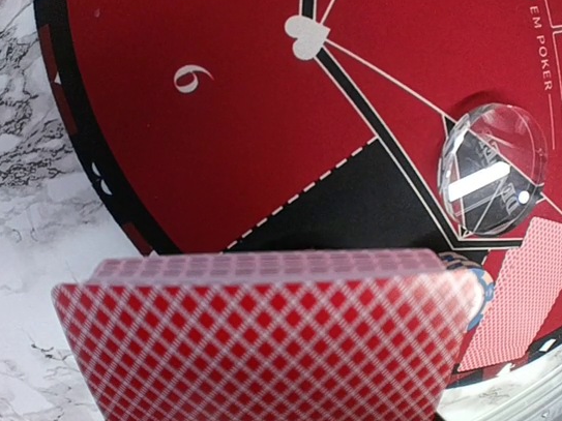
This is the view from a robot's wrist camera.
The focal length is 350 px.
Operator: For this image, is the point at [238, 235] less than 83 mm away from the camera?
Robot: no
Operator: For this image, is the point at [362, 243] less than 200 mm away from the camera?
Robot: yes
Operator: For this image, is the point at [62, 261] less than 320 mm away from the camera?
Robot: yes
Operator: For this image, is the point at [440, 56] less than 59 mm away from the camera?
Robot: no
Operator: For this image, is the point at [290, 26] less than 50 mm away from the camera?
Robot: no
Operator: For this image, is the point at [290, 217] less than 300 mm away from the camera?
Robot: yes
